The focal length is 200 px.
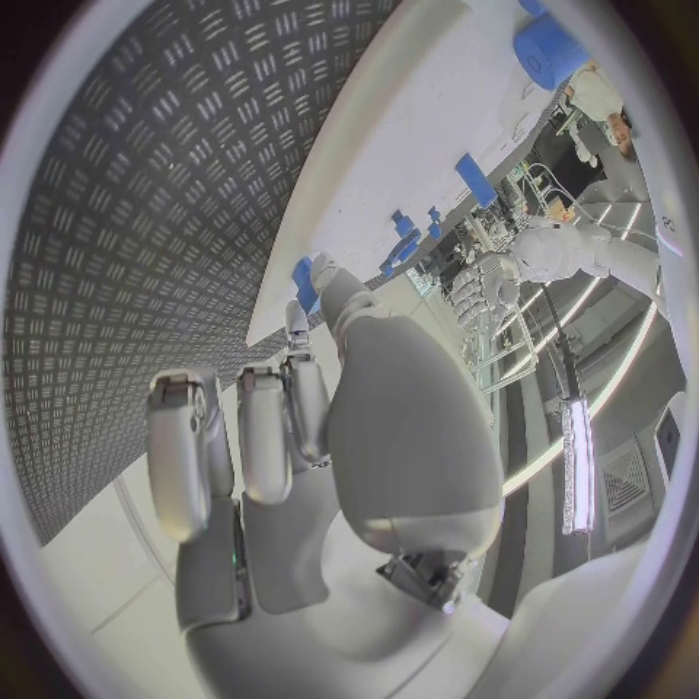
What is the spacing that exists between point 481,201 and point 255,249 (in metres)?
0.161

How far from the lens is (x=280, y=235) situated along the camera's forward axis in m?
0.090

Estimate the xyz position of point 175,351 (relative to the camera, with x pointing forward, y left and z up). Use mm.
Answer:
(94, 102, -1)

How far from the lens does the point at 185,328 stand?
8.9cm

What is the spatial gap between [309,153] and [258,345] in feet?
0.572

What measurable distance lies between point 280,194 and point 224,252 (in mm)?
32

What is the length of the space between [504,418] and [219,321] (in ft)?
11.345

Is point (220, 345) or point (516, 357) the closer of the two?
point (220, 345)

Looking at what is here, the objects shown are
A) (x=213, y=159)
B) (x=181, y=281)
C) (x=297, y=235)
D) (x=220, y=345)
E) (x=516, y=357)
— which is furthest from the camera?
(x=516, y=357)

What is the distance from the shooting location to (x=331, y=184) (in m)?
0.072

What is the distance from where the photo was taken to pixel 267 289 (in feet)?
0.388

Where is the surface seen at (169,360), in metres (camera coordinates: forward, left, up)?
(0.095, 0.108, -0.005)

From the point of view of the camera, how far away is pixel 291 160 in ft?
0.208

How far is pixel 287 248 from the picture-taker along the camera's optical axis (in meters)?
0.100

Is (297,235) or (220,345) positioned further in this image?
(220,345)

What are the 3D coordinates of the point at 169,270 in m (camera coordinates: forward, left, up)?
(0.058, 0.068, 0.025)

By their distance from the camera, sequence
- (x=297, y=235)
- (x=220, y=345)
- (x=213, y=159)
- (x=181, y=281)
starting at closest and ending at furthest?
(x=213, y=159)
(x=181, y=281)
(x=297, y=235)
(x=220, y=345)

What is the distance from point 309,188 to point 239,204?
3.0 cm

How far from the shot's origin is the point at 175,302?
0.233ft

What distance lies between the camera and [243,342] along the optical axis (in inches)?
6.64

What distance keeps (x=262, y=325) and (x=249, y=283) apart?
0.060 metres

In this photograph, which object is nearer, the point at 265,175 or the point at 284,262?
the point at 265,175

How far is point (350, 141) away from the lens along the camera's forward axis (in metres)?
0.057
